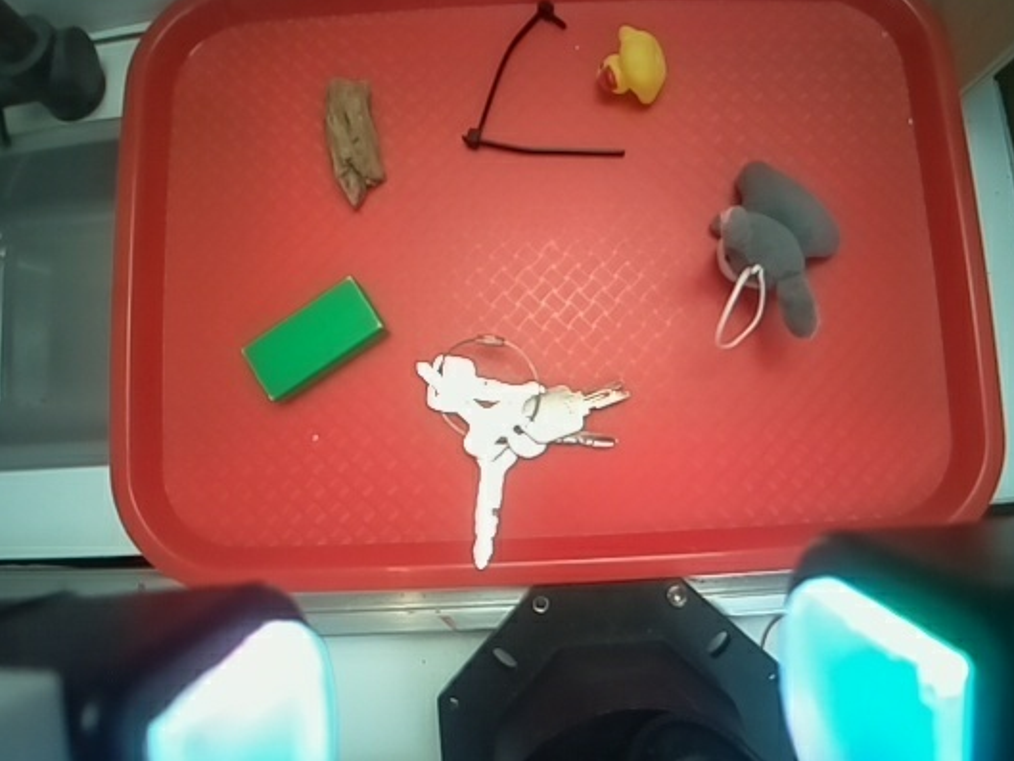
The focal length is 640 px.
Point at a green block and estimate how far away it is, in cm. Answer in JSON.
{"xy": [313, 338], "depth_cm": 31.3}
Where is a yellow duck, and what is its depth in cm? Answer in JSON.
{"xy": [635, 66], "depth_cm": 31.7}
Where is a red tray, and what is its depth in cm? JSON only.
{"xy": [882, 413], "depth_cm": 31.8}
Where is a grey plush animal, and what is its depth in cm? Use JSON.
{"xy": [773, 240], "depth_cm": 30.3}
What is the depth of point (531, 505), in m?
0.312
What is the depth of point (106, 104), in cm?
34.4
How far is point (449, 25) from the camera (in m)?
0.332
